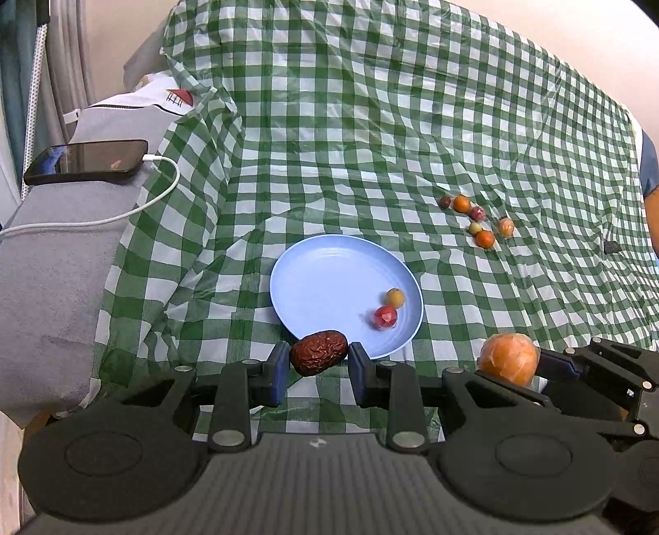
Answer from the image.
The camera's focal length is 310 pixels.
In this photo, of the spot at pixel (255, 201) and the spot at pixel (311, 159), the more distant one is the spot at pixel (311, 159).
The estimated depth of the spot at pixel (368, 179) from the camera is 60.0 centimetres.
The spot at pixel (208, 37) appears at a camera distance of 47.0 centimetres.
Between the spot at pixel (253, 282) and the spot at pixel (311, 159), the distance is 34.6 centimetres.
